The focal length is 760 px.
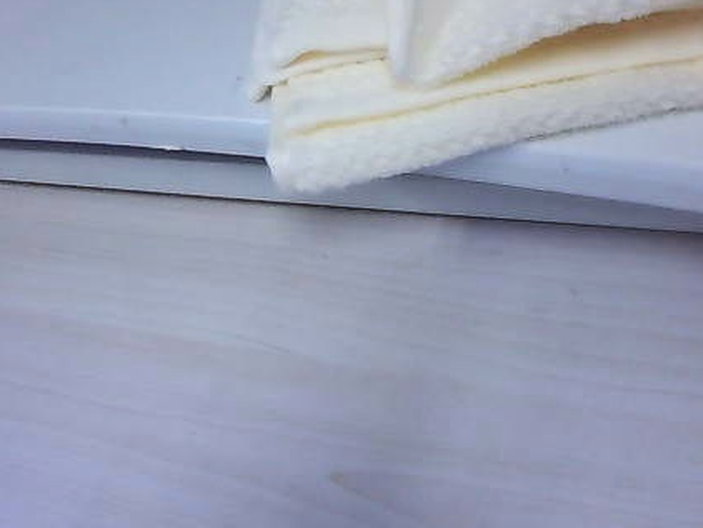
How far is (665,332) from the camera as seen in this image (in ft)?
0.84

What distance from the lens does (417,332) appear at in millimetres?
277

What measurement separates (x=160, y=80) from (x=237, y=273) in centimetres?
8.5

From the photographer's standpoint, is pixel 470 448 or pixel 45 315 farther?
pixel 45 315

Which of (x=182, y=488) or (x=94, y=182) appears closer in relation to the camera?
(x=182, y=488)

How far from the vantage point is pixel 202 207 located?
345 millimetres

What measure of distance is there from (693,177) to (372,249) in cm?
13.1

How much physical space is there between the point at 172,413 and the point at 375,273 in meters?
0.09

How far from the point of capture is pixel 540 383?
25.4 cm

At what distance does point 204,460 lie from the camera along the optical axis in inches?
10.15

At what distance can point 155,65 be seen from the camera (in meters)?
0.32

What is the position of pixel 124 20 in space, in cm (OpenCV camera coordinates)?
(-10.7, -11.4, 35.4)

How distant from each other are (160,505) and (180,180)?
136 millimetres

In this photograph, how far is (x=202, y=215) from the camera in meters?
0.34

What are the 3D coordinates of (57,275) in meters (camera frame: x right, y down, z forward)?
(-0.132, 0.005, 0.336)

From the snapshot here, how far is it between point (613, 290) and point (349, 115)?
115mm

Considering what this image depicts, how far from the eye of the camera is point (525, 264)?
0.29 metres

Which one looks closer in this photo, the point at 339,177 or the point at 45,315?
the point at 339,177

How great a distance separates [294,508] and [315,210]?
138 mm

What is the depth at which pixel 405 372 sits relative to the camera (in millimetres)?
267

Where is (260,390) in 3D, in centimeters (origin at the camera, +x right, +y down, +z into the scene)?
(-3.3, 4.6, 27.3)
